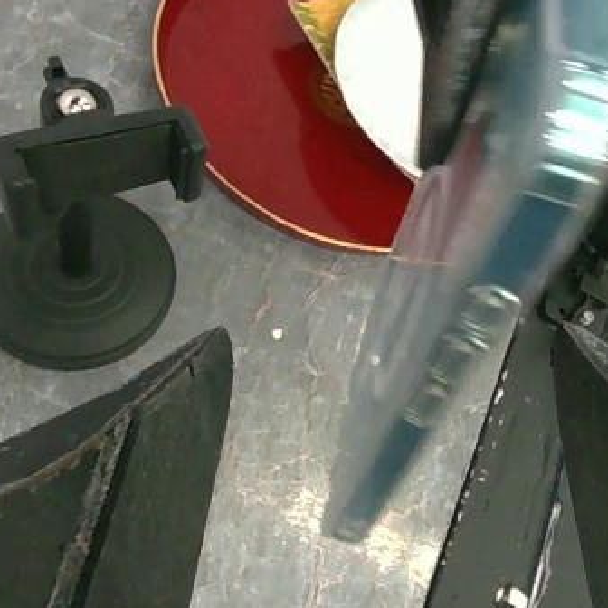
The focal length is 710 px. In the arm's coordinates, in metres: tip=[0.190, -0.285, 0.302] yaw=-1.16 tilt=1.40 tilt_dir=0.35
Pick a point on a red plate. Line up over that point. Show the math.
Red plate: pixel (234, 57)
Where the gripper would land: (391, 337)
Gap right in the picture ≈ -0.033 m
Gap up in the picture ≈ 0.327 m
Picture right, in the arm's axes = (cos(yaw), sin(yaw)) = (cos(-1.16), sin(-1.16)) = (0.399, -0.917)
Picture up, in the arm's axes = (-sin(yaw), cos(yaw)) = (0.917, 0.399)
Move = gap right × picture right + gap up × picture up = -0.033 × (0.399, -0.917) + 0.327 × (0.917, 0.399) = (0.287, 0.161) m
New position = tip + move = (0.190, -0.285) + (0.287, 0.161) = (0.477, -0.124) m
Distance to move = √(0.287² + 0.161²) = 0.329 m
Lined up already (within 0.02 m)? 0.329 ≥ 0.02, so no
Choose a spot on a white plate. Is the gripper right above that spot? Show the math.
White plate: pixel (379, 55)
Where the gripper would land: (391, 337)
Gap right in the picture ≈ 0.069 m
Gap up in the picture ≈ 0.323 m
Picture right, in the arm's axes = (cos(yaw), sin(yaw)) = (cos(-1.16), sin(-1.16)) = (0.399, -0.917)
Picture up, in the arm's axes = (-sin(yaw), cos(yaw)) = (0.917, 0.399)
Move = gap right × picture right + gap up × picture up = 0.069 × (0.399, -0.917) + 0.323 × (0.917, 0.399) = (0.324, 0.066) m
New position = tip + move = (0.190, -0.285) + (0.324, 0.066) = (0.514, -0.219) m
Distance to move = √(0.324² + 0.066²) = 0.331 m
Lined up (within 0.02 m)? 0.331 ≥ 0.02, so no
